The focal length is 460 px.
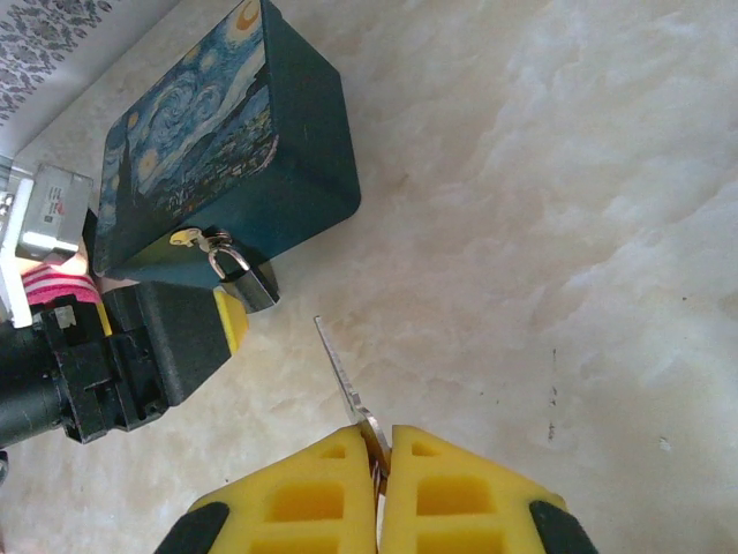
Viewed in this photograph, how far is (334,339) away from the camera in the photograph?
0.266 m

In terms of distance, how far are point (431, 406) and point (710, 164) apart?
0.513 ft

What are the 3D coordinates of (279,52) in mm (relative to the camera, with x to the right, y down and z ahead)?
(-50, -128, 251)

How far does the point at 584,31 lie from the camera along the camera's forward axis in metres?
0.222

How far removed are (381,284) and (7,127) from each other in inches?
30.11

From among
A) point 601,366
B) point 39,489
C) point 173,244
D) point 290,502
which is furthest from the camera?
point 39,489

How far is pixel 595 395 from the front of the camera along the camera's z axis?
0.182 metres

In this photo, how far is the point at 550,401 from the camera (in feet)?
0.627

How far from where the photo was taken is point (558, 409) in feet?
0.618

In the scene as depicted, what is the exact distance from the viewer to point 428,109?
0.267 meters

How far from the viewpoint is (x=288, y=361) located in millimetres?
283

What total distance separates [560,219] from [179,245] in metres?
0.208

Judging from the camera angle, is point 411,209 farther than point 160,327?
Yes

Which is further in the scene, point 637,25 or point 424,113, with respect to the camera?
point 424,113

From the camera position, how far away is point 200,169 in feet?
0.832

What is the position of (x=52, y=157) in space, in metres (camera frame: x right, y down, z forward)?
(-0.452, -0.177, 0.640)

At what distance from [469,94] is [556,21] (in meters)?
0.054
